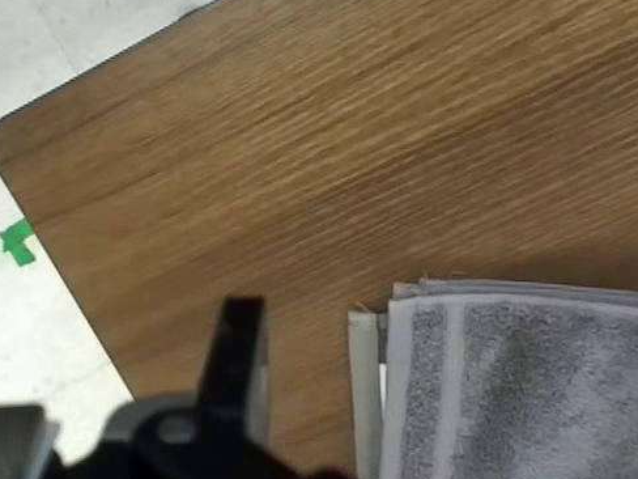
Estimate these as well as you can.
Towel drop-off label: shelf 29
Query: What is the distance between the point at (577, 408) and the spot at pixel (310, 106), measured point to point (cm)? Round it. Reply in plain English.
Result: approx 20 cm
Query: Which is closer to the camera if you compare the point at (577, 408) and the spot at pixel (18, 68)? Reply in plain English.
Result: The point at (577, 408) is nearer the lens.
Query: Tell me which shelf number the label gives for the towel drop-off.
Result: The label gives shelf 29 for the towel drop-off.
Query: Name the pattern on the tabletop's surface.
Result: Wood grain
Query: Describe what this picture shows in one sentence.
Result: A folded grey towel with pale edging lies on a brown wood-grain tabletop, with a dark gripper at the bottom edge and a pale floor beyond the table.
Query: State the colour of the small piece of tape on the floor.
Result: Green
Query: What is the Euclidean distance between the spot at pixel (472, 88) and the spot at pixel (164, 101) (cm)? Round it. Reply in plain English.
Result: The distance is about 15 cm.
